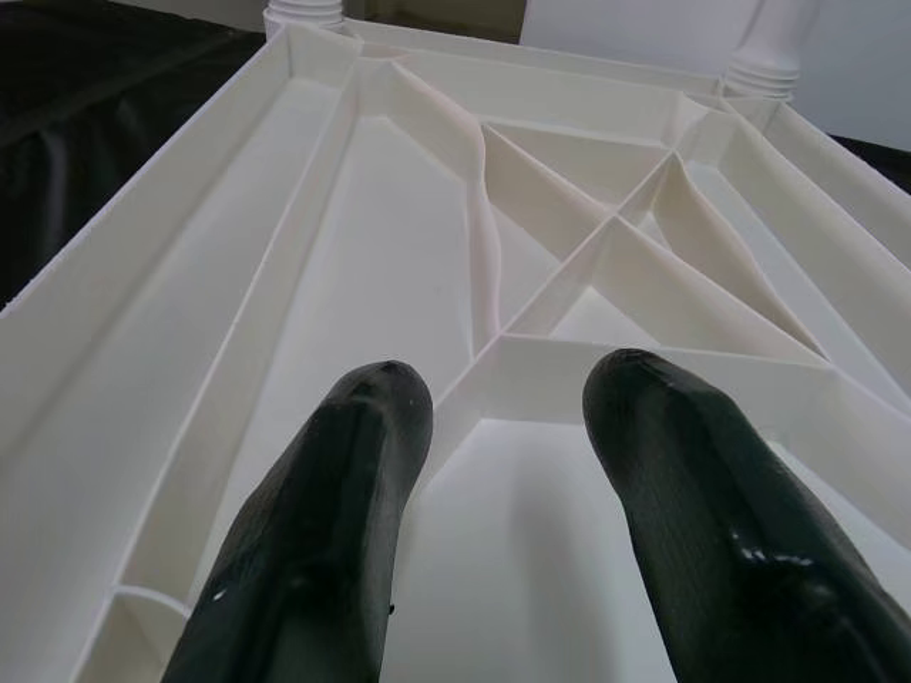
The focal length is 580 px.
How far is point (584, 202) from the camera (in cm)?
21.6
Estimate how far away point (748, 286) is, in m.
0.21
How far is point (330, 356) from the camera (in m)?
0.16
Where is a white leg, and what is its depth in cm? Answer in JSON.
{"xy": [763, 67], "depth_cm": 37.6}
